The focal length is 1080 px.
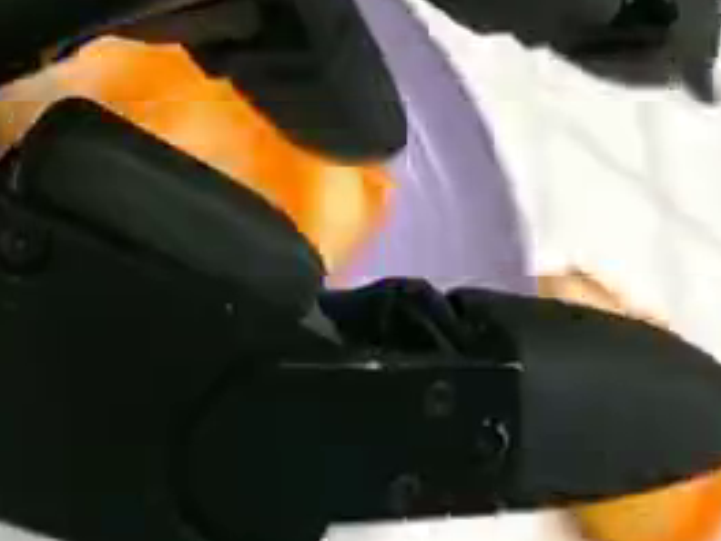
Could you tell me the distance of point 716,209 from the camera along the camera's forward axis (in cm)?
56.7

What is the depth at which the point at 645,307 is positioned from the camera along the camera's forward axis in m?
0.463

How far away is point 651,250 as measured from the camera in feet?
1.620

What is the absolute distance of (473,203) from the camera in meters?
0.363

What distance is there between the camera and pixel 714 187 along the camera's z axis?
57.8 cm

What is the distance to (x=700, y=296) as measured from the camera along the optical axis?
50.4cm

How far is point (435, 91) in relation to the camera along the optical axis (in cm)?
37.3

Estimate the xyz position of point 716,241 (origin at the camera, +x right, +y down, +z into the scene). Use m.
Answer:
(0.186, -0.015, 0.547)

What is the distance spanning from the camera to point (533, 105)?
1.584 ft

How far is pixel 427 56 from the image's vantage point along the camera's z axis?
378 millimetres
